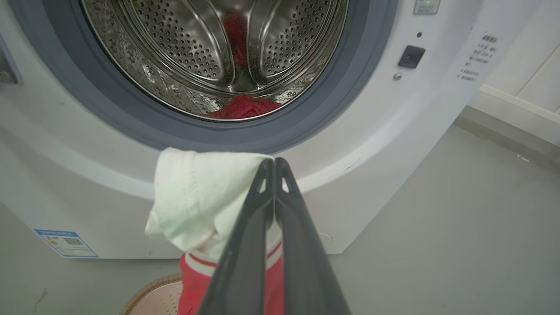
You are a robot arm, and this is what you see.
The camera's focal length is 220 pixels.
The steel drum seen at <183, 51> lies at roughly 55.8 centimeters from the camera.
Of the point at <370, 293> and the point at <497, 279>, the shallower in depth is the point at <370, 293>.
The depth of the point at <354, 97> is 25.6 centimeters.
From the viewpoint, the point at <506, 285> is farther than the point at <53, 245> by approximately 17.4 centimeters.
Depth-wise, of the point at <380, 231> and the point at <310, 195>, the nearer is the point at <310, 195>.
